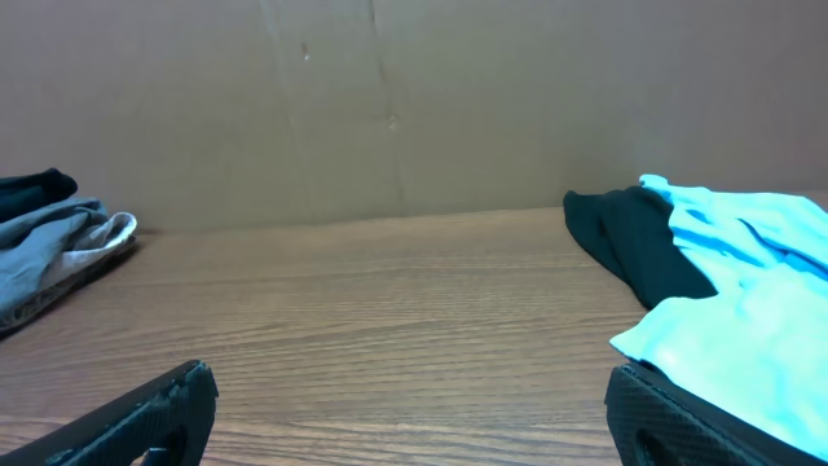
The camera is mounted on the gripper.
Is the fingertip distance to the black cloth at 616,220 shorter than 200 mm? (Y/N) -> N
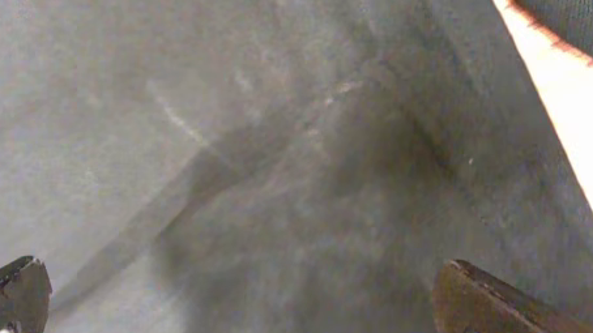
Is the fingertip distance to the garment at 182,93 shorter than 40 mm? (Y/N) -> N
